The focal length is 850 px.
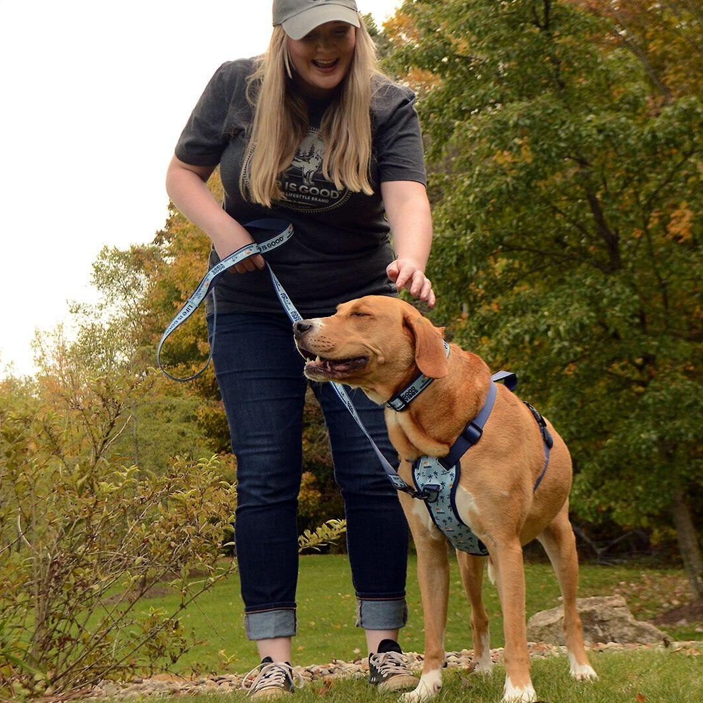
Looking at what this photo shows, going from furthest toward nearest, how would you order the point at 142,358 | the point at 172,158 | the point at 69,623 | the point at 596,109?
the point at 596,109 > the point at 142,358 > the point at 69,623 > the point at 172,158

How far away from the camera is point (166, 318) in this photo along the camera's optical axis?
27.9 m

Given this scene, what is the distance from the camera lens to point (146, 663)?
17.5ft

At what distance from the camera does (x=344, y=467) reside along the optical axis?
12.2ft

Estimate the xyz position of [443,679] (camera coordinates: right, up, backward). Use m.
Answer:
(0.40, -1.44, -3.71)

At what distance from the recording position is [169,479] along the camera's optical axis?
4963 mm

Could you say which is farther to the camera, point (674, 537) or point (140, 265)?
point (140, 265)

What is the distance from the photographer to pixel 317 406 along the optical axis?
21675 mm

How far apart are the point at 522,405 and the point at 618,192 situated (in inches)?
426

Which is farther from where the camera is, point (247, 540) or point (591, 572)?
point (591, 572)

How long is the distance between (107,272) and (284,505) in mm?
32114

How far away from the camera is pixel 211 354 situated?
3.75 m

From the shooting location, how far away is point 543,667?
13.2 ft

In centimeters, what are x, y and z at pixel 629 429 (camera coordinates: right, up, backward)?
(400, -113, -1220)

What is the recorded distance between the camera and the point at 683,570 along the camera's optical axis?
17638 mm

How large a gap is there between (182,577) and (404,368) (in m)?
2.41

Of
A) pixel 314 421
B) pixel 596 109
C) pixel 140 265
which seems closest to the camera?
pixel 596 109

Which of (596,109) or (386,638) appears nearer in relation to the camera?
(386,638)

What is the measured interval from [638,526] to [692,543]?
4.89 meters

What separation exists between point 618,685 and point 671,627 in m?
9.60

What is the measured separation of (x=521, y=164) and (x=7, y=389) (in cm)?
908

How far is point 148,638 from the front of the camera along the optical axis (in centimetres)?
491

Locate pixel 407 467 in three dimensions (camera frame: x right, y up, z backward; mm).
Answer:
(219, -453, -3321)
